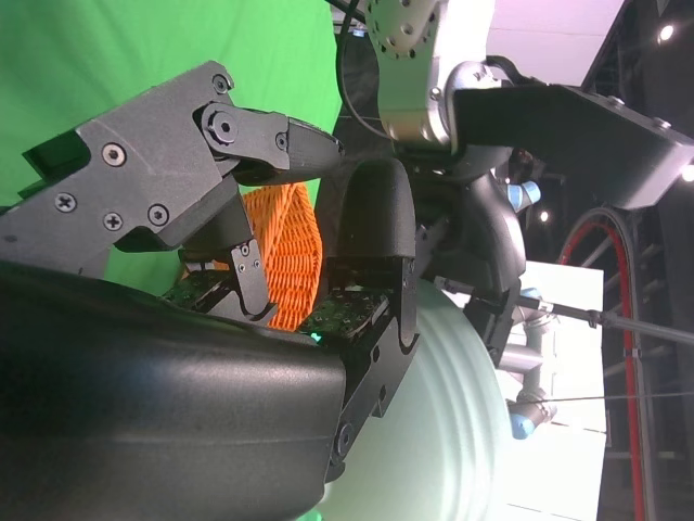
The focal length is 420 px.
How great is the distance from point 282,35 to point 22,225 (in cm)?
53.5

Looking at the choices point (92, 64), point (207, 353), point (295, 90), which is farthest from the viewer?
point (295, 90)

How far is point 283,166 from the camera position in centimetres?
10.7

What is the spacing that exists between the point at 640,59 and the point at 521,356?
12.184 ft

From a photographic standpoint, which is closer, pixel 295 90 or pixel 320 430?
pixel 320 430

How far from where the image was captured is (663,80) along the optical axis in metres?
3.51

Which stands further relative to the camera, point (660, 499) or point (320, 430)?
point (660, 499)

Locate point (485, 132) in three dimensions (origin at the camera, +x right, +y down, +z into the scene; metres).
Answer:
(0.068, -0.065, 0.215)

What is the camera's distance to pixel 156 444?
0.05 metres

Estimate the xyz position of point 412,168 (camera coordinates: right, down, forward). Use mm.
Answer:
(37, -56, 259)

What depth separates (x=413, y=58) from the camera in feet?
0.69

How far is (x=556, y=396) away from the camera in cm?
176.0

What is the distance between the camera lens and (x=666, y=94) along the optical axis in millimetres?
3452

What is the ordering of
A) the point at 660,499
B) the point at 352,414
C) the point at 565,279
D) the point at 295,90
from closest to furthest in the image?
the point at 352,414
the point at 295,90
the point at 565,279
the point at 660,499

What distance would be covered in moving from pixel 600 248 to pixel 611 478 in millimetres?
2205

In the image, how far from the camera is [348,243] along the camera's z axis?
13.0 centimetres

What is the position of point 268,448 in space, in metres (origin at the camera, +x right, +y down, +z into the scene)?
(-0.014, 0.031, 0.070)

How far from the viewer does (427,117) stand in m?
0.23

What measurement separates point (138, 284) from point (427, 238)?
21.6 cm

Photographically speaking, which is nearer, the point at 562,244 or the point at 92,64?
the point at 92,64

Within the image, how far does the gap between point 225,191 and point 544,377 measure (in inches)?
69.48

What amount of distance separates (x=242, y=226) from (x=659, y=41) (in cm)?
473.4

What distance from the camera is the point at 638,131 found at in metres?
0.16
